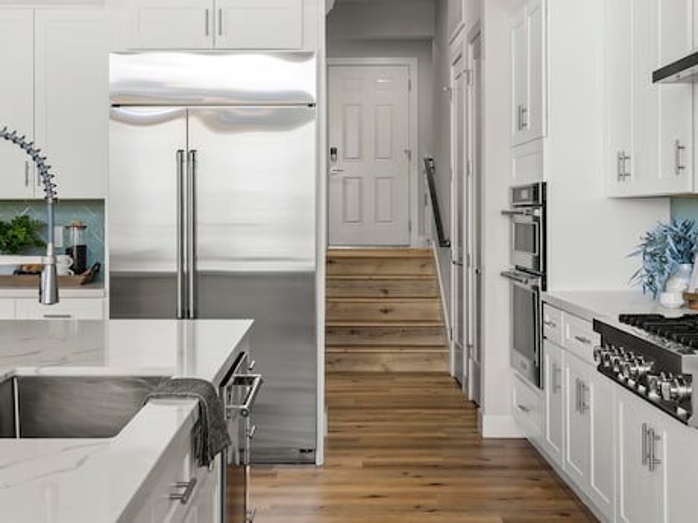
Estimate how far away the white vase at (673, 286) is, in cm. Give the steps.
Opposite edges: (681, 263), (670, 308)
Actual size ~ 19.4 cm
Apparent size = sqrt((681 - 670)**2 + (308 - 263)**2) = 46 px
Focal length ~ 880 px
Distance from the camera = focal length * actual size / apparent size = 880 * 19.4 / 46 = 371.1 cm
